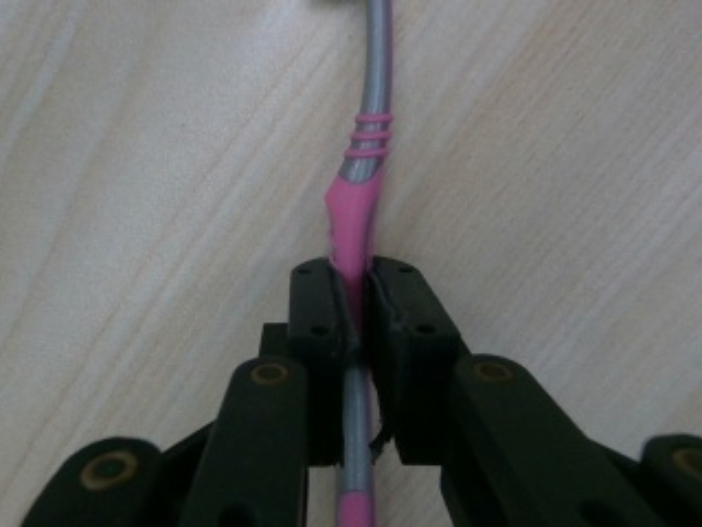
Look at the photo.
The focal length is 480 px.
(1) Tell me the distance between the camera and the point at [472, 42].
Solution: roughly 10.3 centimetres
(2) How far is the toothbrush near [349, 214] from me, looking through this camera?
Solution: roughly 8.8 centimetres
(3) Check whether the distance from the camera to the point at [31, 135] exceeds 5 centimetres. True or false?
Solution: true
(4) Please report the distance between the lens and the point at [648, 71].
Solution: roughly 10.6 centimetres
